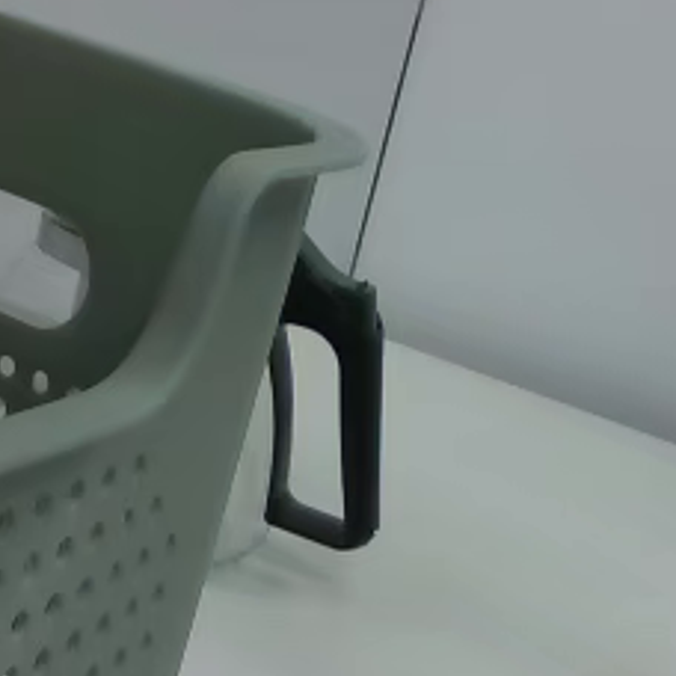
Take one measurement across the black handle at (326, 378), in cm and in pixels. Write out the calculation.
Physical size ≈ 10.0 cm
Opposite edges: (322, 543), (329, 262)
Size in pixels = √((329 − 322)² + (543 − 262)²) = 281 px
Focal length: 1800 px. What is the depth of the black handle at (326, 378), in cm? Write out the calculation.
Depth = focal length × physical size / size in pixels = 1800 × 10.0 / 281 = 64.1 cm
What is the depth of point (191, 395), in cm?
30.9
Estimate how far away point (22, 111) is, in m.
0.394
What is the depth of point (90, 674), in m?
0.318
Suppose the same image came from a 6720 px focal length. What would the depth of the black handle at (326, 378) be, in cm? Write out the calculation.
Depth = focal length × physical size / size in pixels = 6720 × 10.0 / 281 = 239.1 cm
